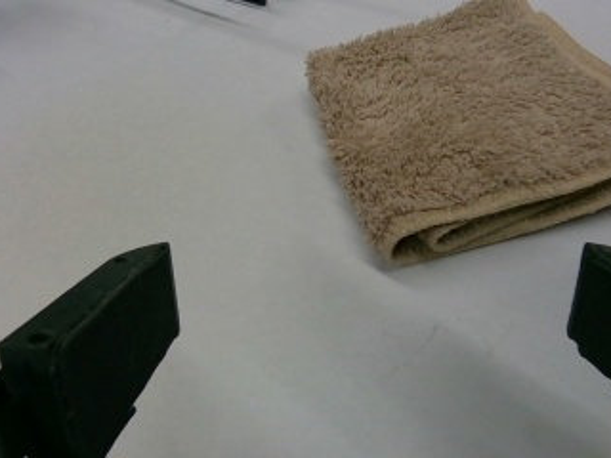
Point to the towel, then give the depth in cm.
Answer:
[491,123], 16.6 cm

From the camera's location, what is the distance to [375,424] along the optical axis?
12.7cm

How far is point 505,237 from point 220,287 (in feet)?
0.369

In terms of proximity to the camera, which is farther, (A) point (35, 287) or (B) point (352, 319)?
(A) point (35, 287)

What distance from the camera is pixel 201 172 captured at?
0.211 metres

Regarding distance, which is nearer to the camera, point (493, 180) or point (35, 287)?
point (493, 180)

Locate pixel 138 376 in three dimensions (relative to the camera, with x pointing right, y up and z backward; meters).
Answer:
(-0.031, -0.028, -0.080)

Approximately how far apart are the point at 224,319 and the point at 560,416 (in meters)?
0.116

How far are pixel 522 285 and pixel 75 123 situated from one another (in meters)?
0.261

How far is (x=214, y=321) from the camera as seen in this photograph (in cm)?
16.0

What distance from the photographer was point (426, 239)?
0.148m

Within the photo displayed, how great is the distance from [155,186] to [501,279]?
0.164m

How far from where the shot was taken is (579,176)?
14.5 centimetres

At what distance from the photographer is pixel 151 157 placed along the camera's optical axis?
0.226 m

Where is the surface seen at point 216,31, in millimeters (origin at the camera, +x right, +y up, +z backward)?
(-62, 139, -295)

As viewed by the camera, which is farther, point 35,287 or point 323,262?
point 35,287

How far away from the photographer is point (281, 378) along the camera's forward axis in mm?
141

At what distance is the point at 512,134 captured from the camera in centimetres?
16.1
